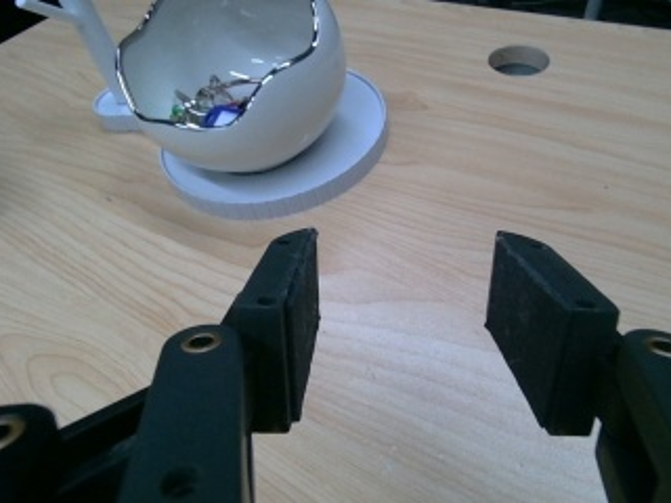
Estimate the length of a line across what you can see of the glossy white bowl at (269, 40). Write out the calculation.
True size: about 13.1 cm
Opposite edges: (122, 85), (342, 85)
Size in pixels = 342 - 122 = 220 px
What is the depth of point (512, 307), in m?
0.094
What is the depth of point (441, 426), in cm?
20.4
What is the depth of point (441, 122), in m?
0.337
